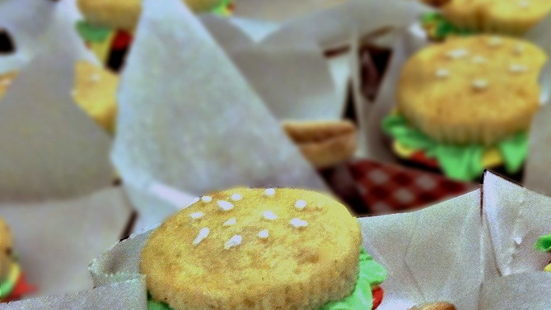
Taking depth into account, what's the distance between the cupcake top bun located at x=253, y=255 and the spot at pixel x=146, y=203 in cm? About 14cm
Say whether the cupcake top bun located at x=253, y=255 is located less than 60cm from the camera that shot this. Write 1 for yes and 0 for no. 1
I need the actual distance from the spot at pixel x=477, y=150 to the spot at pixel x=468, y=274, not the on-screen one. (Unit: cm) About 16cm
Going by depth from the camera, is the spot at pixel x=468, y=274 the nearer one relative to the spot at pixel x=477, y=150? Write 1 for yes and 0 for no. 1
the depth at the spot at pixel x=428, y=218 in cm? About 38cm
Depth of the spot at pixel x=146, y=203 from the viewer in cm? About 48cm
